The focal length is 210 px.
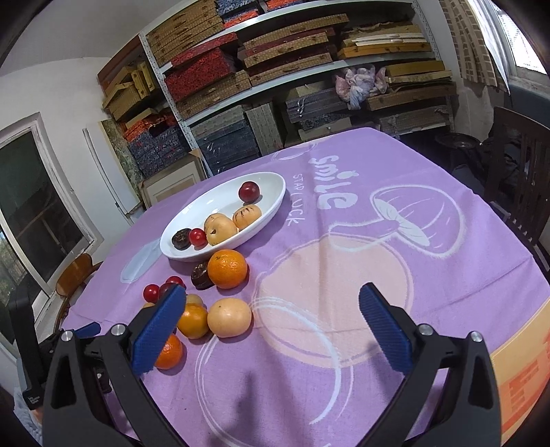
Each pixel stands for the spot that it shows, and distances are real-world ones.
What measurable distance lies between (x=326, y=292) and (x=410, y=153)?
35.2cm

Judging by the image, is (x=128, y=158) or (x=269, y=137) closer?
(x=269, y=137)

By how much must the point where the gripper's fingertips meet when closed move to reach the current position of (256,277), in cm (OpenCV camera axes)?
(-1.8, 2.1, 10.4)

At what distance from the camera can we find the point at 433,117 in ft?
3.05

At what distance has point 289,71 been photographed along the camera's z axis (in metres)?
1.01

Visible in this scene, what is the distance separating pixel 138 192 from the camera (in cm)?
151.5

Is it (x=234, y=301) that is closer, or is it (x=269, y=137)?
(x=234, y=301)

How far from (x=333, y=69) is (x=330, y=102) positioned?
22.9cm

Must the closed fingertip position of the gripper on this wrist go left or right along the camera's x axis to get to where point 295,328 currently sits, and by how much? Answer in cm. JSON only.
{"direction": "right", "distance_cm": 2.0}

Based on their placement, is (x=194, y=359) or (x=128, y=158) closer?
(x=194, y=359)

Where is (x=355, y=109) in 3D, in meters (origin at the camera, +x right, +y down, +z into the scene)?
(0.496, -0.687, 1.034)

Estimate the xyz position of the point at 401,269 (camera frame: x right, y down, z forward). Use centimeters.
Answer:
(12.7, 4.2, 17.5)

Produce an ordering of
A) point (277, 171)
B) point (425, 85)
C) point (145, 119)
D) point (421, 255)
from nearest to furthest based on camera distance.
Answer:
point (421, 255), point (277, 171), point (425, 85), point (145, 119)

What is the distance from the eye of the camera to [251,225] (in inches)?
10.76

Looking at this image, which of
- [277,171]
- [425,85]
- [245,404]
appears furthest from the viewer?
[425,85]

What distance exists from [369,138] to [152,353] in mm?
609

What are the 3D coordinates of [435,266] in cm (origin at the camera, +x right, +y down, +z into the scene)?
(15.9, 3.9, 15.8)

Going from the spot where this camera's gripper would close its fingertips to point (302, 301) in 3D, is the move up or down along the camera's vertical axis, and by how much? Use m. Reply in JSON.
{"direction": "down", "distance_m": 0.036}

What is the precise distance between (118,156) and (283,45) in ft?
4.84

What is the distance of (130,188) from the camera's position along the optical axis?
56.60 inches

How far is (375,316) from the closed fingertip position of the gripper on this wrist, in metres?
0.07

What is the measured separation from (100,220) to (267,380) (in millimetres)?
1598

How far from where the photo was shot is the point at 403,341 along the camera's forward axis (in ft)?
0.20

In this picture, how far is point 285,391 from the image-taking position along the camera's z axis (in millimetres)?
126

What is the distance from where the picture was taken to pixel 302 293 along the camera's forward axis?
0.665 feet

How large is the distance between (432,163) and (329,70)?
1088 mm

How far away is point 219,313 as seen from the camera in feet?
0.59
